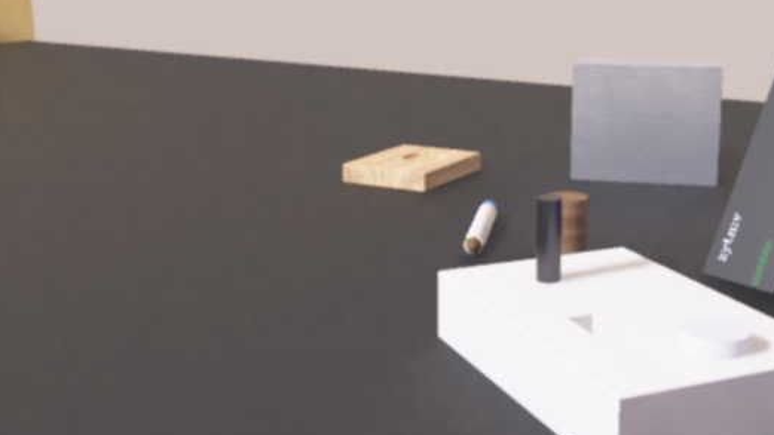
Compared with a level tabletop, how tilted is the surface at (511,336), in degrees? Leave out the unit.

90

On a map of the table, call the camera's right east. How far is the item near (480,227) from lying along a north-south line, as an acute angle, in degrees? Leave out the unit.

11

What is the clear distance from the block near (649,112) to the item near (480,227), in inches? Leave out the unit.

4

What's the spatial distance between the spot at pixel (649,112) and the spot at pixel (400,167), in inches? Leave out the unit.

6

